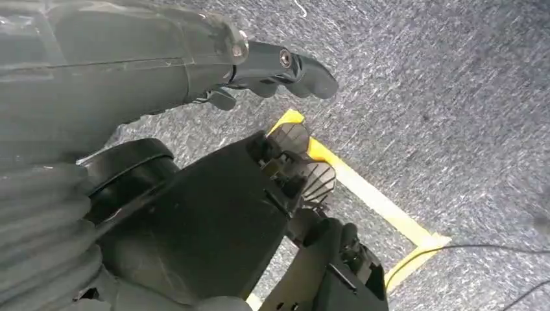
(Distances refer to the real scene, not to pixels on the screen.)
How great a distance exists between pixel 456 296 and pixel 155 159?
0.73 metres

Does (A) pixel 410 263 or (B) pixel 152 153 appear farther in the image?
(A) pixel 410 263

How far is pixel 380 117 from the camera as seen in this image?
0.57 m

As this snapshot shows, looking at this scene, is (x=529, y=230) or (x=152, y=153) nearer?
(x=152, y=153)

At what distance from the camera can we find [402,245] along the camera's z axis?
62.1 cm

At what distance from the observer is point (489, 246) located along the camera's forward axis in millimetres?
606

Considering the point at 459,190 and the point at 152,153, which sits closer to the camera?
the point at 152,153

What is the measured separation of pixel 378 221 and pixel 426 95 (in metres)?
0.28

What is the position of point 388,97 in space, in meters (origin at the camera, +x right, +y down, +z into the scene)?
(0.224, -0.122, 0.567)

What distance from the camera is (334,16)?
1.793 feet

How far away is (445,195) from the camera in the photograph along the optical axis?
59.4 centimetres

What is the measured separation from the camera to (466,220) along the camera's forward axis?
0.60 metres

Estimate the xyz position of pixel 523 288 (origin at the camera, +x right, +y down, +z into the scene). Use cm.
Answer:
(54.7, 29.7, 61.8)

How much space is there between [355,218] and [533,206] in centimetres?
37.4

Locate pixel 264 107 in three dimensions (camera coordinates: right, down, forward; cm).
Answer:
(-3.2, -10.5, 58.9)

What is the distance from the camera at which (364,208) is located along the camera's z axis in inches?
24.11

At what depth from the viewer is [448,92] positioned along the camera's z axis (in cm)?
55.7

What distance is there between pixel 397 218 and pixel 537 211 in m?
0.29

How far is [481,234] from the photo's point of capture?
60.2 centimetres

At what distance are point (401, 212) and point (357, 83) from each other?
0.29m

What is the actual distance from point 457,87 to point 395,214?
0.29 m
